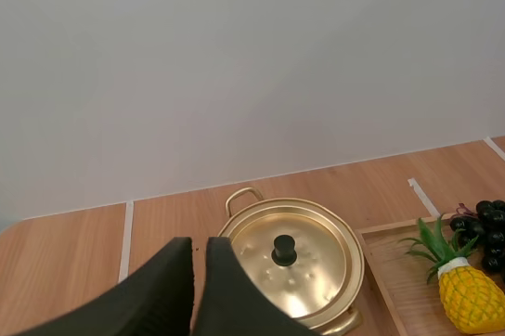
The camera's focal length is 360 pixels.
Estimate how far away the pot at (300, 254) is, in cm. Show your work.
True size ~ 18.3 cm
Opposite edges: (225, 207), (357, 294)
Size in the image = sqrt((357 - 225)**2 + (294 - 207)**2) = 158 px
Distance from the camera = focal length * true size / size in the image = 360 * 18.3 / 158 = 41.7 cm
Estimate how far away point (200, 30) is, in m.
0.428
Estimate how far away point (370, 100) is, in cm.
53.0
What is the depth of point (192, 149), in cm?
54.6
